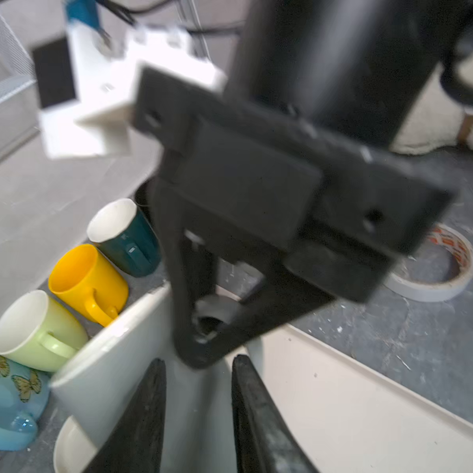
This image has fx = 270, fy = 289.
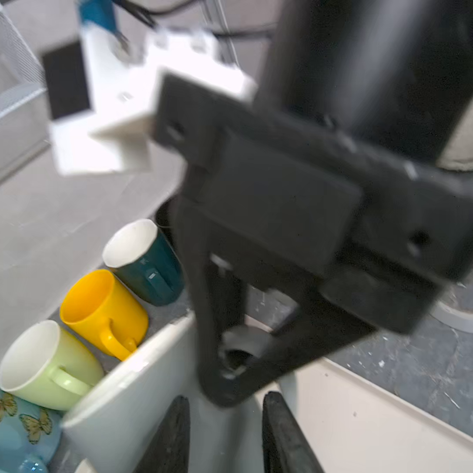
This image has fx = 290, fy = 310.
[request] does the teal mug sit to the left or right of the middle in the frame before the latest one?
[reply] left
